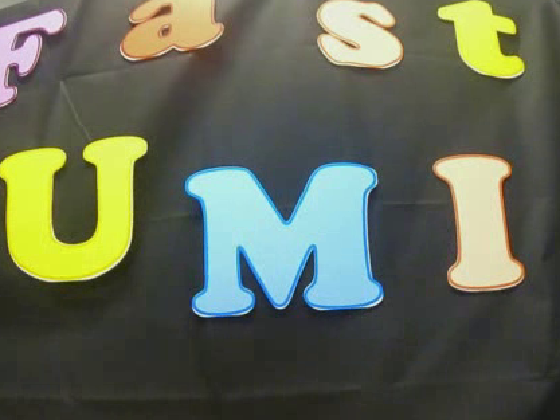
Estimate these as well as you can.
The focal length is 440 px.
- Camera-to-pixel x=439, y=255 range in centimeters? Digits only.
= 77.5
- Which one is more distant from the lens: pixel x=175, y=256 or pixel x=211, y=0?
= pixel x=211, y=0
- How far off is pixel x=352, y=69 from whoever took this picture in centimeters? Digits only.
= 88.0
- Give an estimate of the distance between pixel x=230, y=412 and pixel x=352, y=69. Answer in centimeters. Digits only.
= 82.1
- Give the depth of pixel x=168, y=70 relative to the camera. Answer in centimeters. Digits only.
= 87.3
- Tell me the distance from the viewpoint to pixel x=230, y=412. Answer in centimeters. Digits only.
= 71.5
